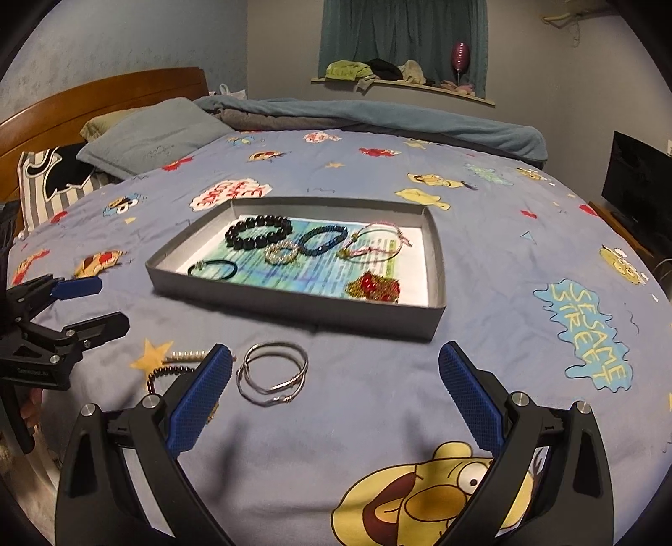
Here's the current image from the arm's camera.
the surface at (213, 342) behind the surface at (316, 486) (depth) (cm) ... 9
deeper of the surface at (370, 89) and the surface at (303, 332) ... surface at (370, 89)
the surface at (313, 410) depth (from camera) (cm) ... 14
the surface at (313, 410) ↔ the surface at (370, 89) distance (cm) ... 239
shallower of the surface at (199, 100) and the surface at (141, 174) ... surface at (141, 174)
